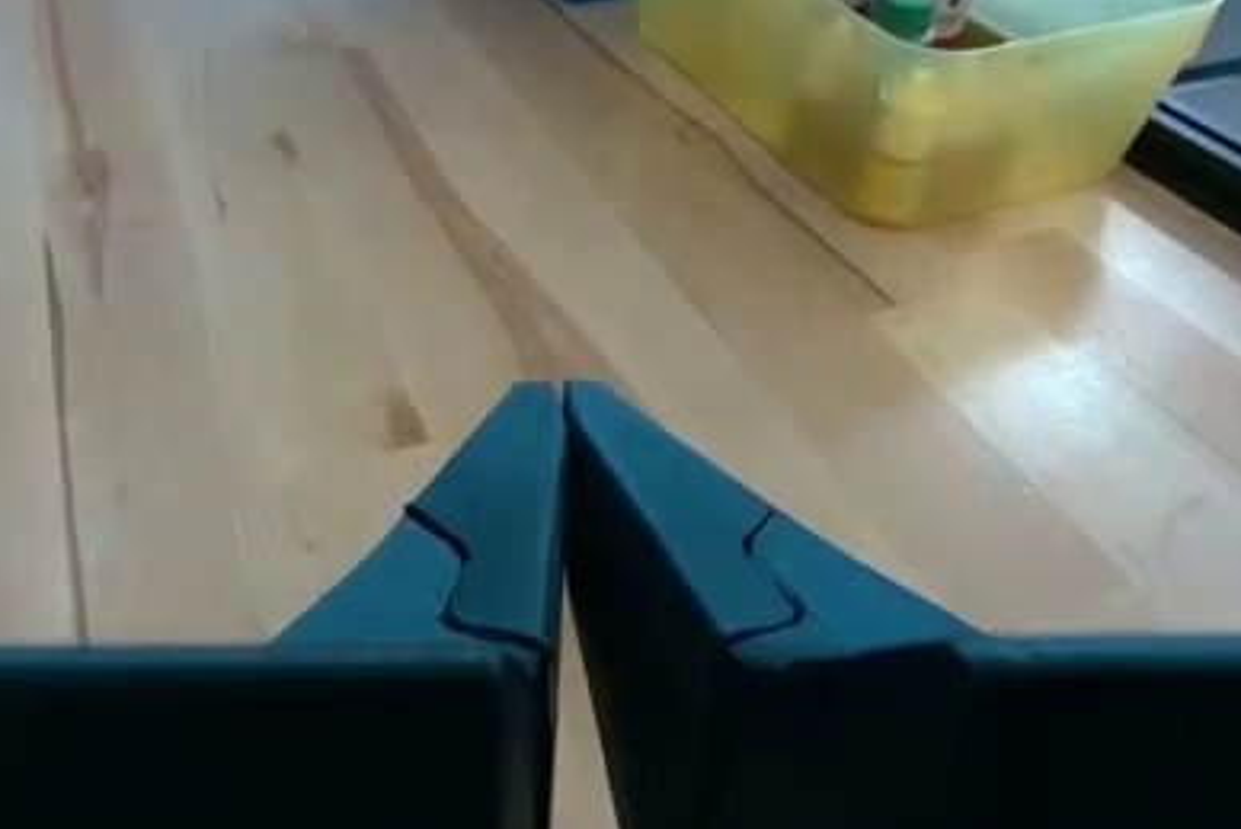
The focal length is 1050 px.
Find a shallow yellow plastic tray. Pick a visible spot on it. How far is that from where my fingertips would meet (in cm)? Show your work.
Where the fingertips would meet: at (581, 444), depth ≈ 10.9 cm
Shallow yellow plastic tray: at (938, 136), depth ≈ 31.0 cm
Ahead = object depth - fingertip depth = 31.0 - 10.9 = 20.1 cm
Right of the fingertips ≈ 12.6 cm
Down from the fingertips ≈ -5.7 cm
Distance = sqrt(ahead^2 + right^2 + down^2) = sqrt(20.1^2 + 12.6^2 + (-5.7)^2) = 24.4 cm
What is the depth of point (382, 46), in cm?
43.9
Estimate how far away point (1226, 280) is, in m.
0.32
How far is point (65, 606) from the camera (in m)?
0.22
